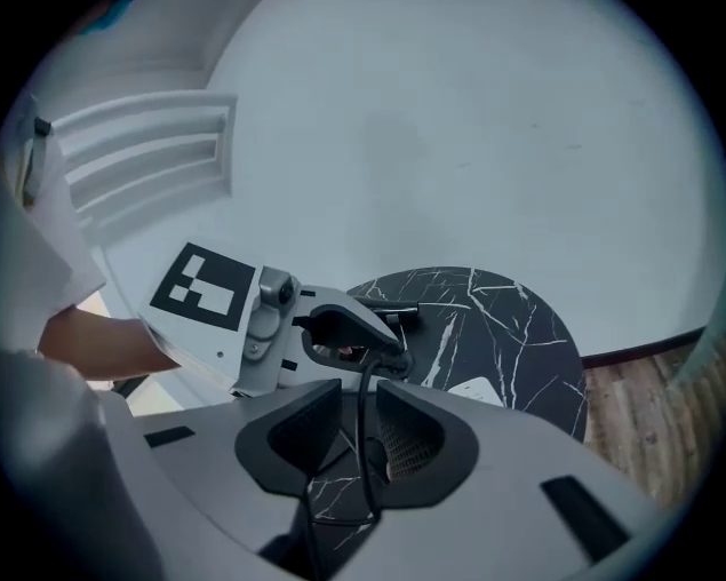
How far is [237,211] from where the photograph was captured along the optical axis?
94.4 cm

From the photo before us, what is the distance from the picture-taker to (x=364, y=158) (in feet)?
1.73

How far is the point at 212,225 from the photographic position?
98.0cm

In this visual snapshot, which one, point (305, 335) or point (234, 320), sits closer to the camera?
point (234, 320)

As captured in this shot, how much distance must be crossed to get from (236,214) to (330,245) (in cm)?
80.6

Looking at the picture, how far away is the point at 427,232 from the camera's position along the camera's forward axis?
57.2 cm

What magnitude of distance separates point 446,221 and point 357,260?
0.40m

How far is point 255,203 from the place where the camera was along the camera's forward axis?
0.84 m

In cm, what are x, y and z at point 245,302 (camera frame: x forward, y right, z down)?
(8.9, -6.9, 0.7)

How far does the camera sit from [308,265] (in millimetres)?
903

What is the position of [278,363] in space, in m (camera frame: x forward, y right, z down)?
(0.107, -0.059, 0.051)

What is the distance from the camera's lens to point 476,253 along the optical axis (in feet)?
1.73

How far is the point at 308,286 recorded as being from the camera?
0.528 ft

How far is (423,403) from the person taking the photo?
6.9 centimetres

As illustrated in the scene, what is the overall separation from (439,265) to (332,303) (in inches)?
21.92

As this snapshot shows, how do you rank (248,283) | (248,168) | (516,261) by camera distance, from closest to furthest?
(248,283) → (516,261) → (248,168)

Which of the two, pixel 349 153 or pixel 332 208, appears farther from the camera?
pixel 332 208

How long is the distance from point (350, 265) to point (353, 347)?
0.63 m

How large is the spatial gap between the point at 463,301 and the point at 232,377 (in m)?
0.42

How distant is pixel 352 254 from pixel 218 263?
0.68 m

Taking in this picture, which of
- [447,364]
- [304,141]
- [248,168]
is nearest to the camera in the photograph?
[447,364]

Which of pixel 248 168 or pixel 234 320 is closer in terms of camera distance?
pixel 234 320

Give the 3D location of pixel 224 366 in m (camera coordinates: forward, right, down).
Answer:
(0.066, -0.068, 0.037)
